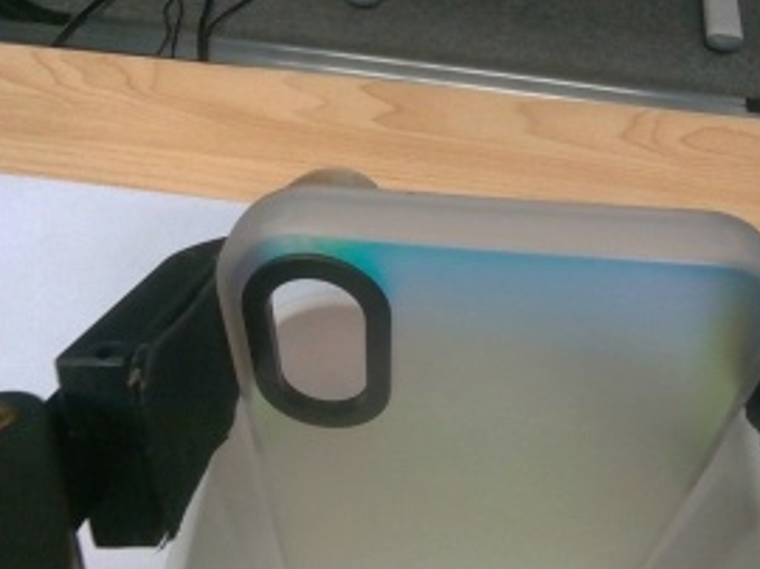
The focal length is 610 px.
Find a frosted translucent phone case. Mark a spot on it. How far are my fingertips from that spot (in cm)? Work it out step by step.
Where the fingertips would meet: pixel (469, 276), depth ≈ 11.2 cm
Frosted translucent phone case: pixel (578, 325), depth ≈ 7.4 cm
Ahead = object depth − fingertip depth = 7.4 − 11.2 = -3.8 cm
Right of the fingertips ≈ 1.0 cm
Down from the fingertips ≈ 0.4 cm
Total distance = √(ahead² + right² + down²) = √((-3.8)² + 1.0² + 0.4²) = 3.9 cm
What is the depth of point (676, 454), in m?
0.084
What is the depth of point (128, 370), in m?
0.063
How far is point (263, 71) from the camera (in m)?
0.319
